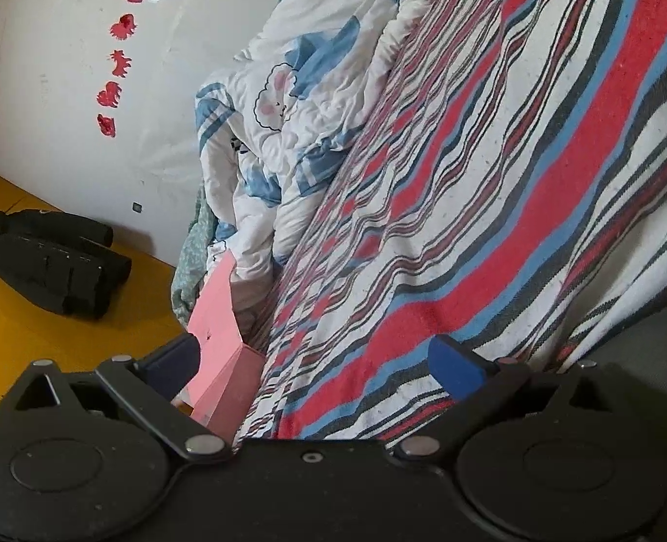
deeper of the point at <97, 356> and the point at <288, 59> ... The point at <97, 356>
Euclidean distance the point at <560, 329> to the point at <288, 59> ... 0.87 m
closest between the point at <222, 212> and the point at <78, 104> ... The point at <222, 212>
